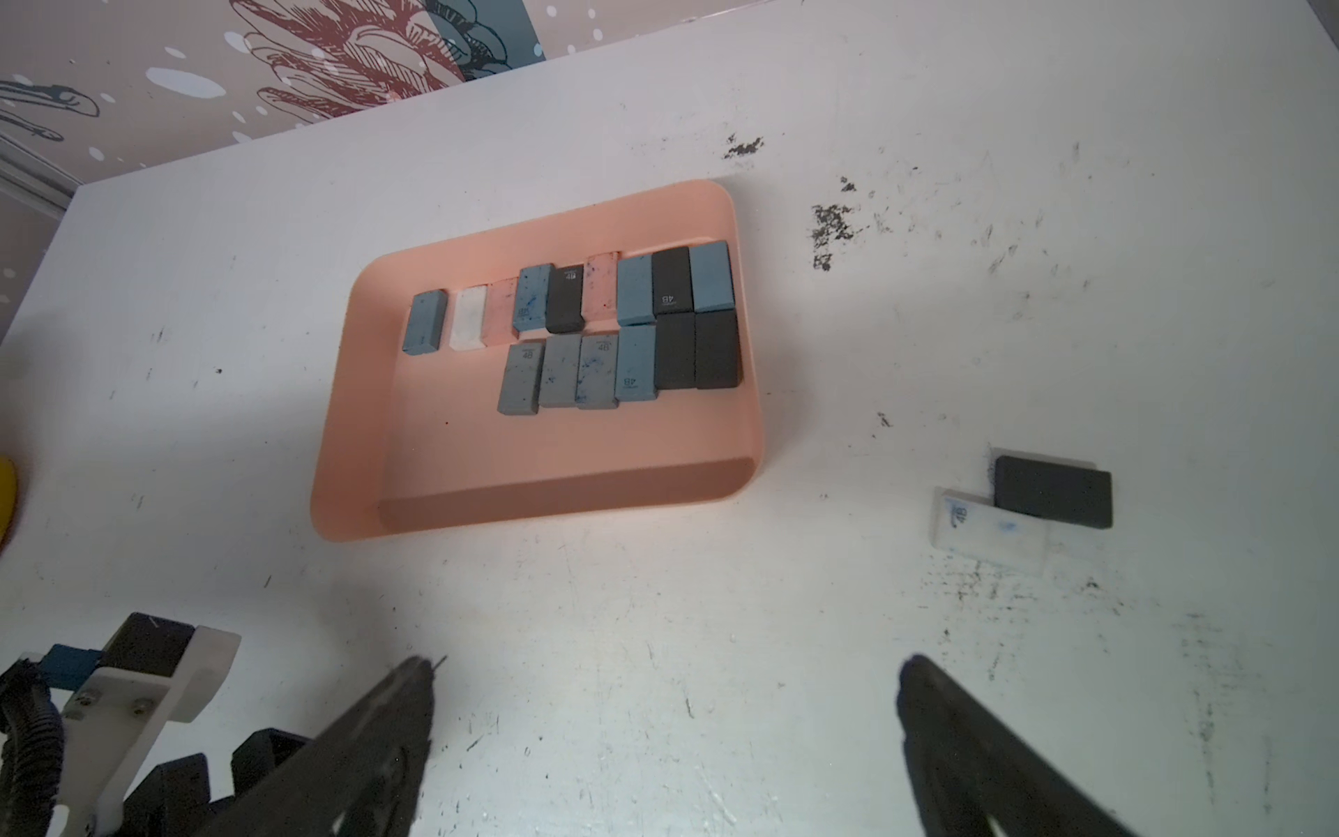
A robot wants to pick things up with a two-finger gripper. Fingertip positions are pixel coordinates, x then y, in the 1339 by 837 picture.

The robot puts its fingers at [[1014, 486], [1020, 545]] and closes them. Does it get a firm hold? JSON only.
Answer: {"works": false, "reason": "too_narrow"}

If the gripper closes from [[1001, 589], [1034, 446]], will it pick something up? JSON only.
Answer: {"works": true}

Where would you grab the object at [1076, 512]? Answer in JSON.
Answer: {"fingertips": [[1013, 598], [1020, 439]]}

